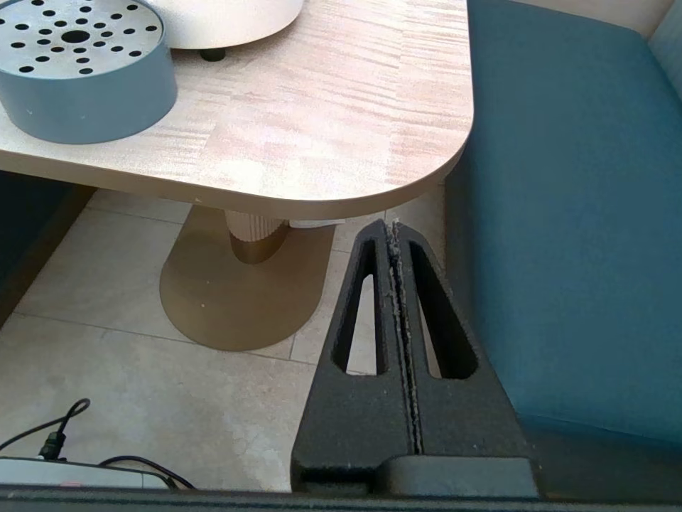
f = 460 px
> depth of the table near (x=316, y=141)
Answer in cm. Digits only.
34.2
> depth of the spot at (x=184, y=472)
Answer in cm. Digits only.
85.0
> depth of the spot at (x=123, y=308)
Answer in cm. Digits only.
104.4
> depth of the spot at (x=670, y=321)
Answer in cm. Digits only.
62.2
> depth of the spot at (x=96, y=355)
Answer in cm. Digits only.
97.6
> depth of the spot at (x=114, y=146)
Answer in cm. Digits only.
32.0
